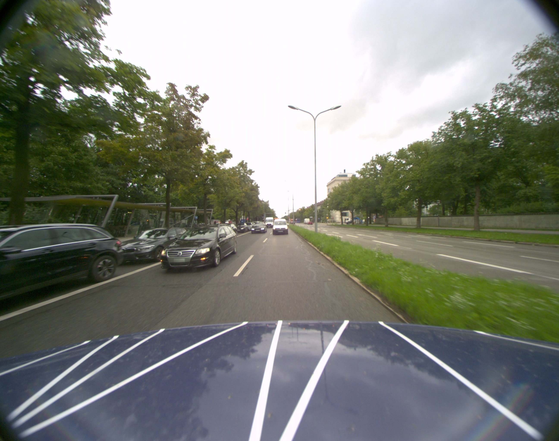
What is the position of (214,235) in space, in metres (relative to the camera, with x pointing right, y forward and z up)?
(-2.78, 8.30, -0.56)

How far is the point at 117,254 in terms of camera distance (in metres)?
6.06

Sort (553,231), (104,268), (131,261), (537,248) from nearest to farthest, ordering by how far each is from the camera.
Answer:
(104,268), (131,261), (537,248), (553,231)

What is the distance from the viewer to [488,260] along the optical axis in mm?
7731

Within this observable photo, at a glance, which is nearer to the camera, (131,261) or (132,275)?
(132,275)

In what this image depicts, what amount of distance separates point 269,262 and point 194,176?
873cm

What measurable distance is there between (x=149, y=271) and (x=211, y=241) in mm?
2451

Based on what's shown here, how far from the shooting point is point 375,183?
3563cm

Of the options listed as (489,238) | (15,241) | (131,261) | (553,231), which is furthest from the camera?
(553,231)

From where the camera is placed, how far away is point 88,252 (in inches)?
203

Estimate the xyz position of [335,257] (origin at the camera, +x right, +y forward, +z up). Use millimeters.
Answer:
(2033, 7252, -1273)

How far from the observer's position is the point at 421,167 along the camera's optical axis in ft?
77.9

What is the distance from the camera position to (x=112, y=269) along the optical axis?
5799 millimetres

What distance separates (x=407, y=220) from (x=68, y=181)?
58.1 meters

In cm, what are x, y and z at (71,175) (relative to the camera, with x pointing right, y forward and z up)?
(-2190, 2053, 489)

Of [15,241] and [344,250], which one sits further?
[344,250]

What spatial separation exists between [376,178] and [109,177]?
4793 cm

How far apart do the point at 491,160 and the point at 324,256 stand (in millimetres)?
19589

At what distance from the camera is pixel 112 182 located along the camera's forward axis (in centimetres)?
4036

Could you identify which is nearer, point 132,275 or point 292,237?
point 132,275

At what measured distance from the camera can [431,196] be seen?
25720mm

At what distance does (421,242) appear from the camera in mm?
14495

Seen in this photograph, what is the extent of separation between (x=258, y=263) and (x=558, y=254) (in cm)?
1397
